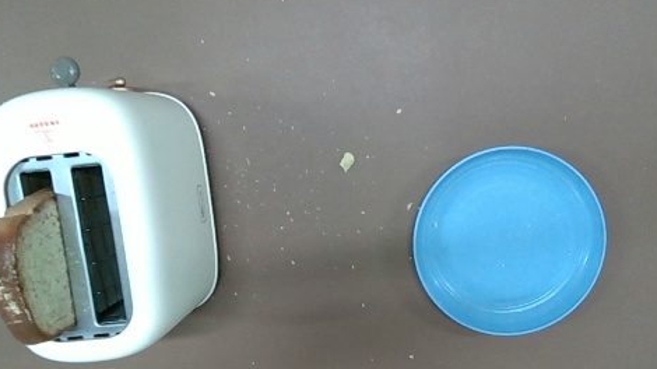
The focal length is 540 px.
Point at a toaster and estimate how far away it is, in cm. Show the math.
Pixel: (119, 153)
Edge pixels: (84, 88), (119, 357)
Span in the image = √((119 − 84)² + (357 − 88)²) = 271 px
Actual span ≈ 21.5 cm
Depth = focal length × actual span ÷ span in the image = 540 × 21.5 ÷ 271 = 42.8 cm
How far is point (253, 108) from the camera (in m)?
0.567
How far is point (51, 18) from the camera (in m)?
0.560
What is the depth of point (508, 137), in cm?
56.6
